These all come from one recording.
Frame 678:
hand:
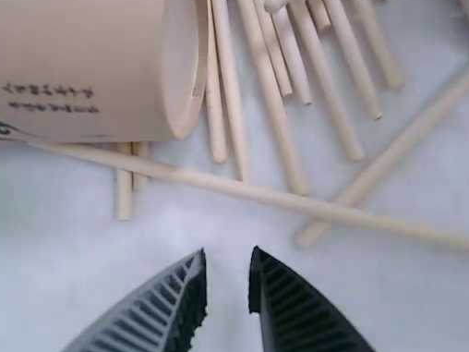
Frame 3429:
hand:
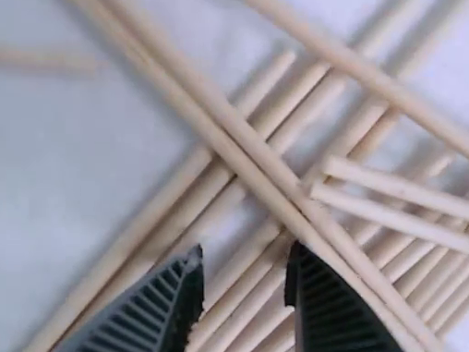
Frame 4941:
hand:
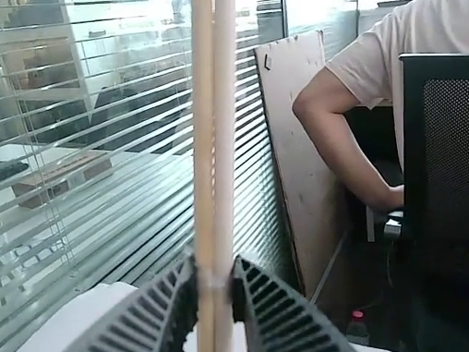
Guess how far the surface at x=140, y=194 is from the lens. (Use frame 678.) approx. 17.9 centimeters
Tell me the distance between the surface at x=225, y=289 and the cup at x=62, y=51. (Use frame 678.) approx. 11.0 centimeters
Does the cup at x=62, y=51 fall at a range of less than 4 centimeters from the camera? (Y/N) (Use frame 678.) N
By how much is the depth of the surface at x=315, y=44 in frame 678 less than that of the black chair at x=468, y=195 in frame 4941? 50.1 centimeters
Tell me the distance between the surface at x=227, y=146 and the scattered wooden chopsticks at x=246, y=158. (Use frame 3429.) approx. 0.8 centimeters
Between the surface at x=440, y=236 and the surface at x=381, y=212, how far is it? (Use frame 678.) approx. 2.3 centimeters
